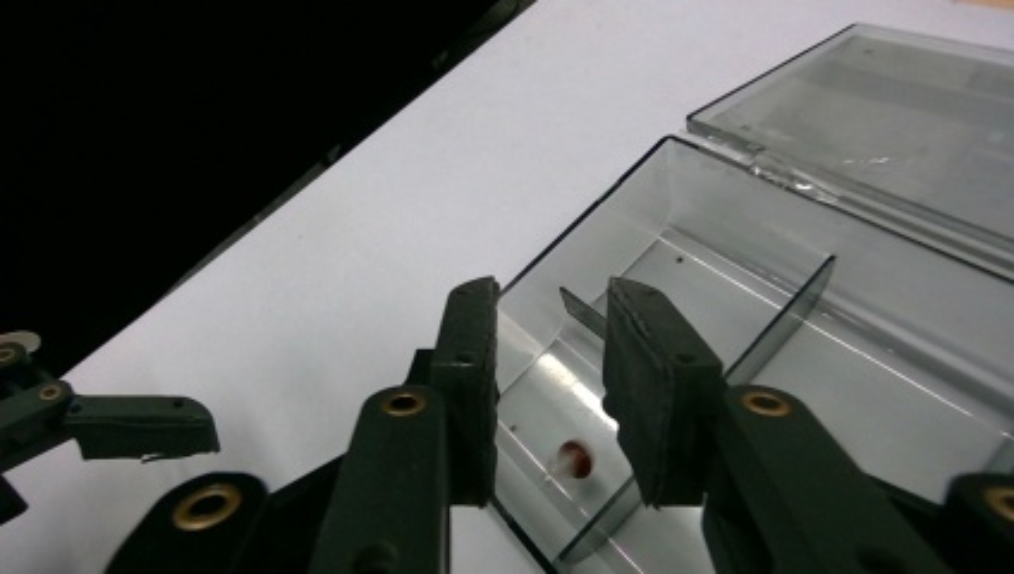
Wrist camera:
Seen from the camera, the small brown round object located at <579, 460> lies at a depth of 16.3 cm.
